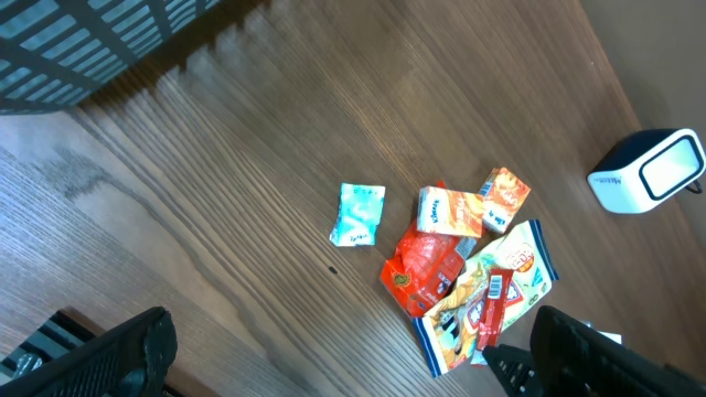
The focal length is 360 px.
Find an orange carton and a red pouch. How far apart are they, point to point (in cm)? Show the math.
Orange carton: at (503, 191), depth ≈ 46.8 cm
Red pouch: at (425, 265), depth ≈ 43.2 cm
Offset across the image ≈ 14.2 cm
Depth offset = 46.8 - 43.2 = 3.6 cm
Total distance = √(offset across the image² + depth offset²) = √(14.2² + 3.6²) = 14.6 cm
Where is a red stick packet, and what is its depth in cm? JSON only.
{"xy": [501, 275], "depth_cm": 47.2}
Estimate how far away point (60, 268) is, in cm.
34.1
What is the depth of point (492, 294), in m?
0.473
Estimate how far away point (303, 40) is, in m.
0.390
